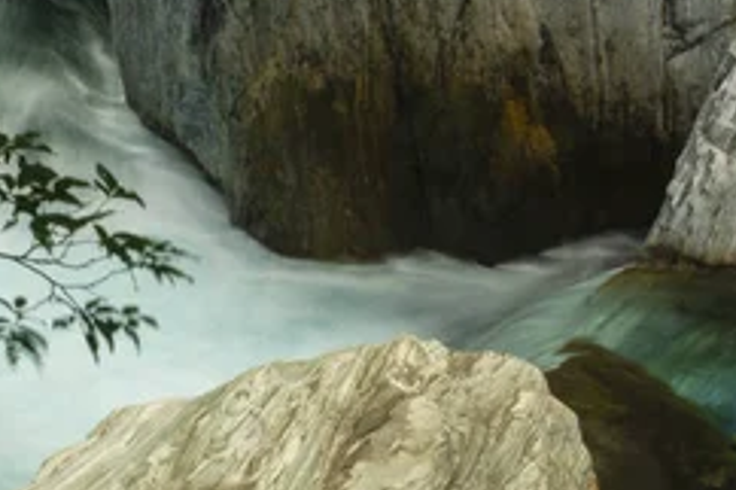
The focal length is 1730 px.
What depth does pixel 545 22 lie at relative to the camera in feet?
23.2

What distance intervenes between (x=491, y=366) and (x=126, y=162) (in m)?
4.14

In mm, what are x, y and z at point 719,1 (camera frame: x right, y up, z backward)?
(1425, 989, -7166)

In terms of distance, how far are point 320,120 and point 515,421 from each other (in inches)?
124

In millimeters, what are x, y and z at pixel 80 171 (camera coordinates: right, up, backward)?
(-1418, 360, -8503)

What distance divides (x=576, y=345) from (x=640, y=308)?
357 millimetres

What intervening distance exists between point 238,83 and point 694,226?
89.8 inches

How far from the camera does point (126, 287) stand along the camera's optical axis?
773 centimetres

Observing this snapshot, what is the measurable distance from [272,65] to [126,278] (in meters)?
1.17

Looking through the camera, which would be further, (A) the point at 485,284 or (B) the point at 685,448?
(A) the point at 485,284

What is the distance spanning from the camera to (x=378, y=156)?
24.6ft

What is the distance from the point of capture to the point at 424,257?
7643 millimetres

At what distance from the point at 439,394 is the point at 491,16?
294 cm

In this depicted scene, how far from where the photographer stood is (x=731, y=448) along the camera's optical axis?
5106 mm

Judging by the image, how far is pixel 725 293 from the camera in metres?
6.05

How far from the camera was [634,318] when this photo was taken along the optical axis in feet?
19.8

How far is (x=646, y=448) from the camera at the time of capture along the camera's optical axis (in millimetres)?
5057

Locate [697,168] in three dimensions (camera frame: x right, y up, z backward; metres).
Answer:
(1.18, 0.27, -6.28)

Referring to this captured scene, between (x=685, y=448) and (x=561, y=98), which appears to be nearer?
(x=685, y=448)

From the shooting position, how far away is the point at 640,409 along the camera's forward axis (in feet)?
17.3
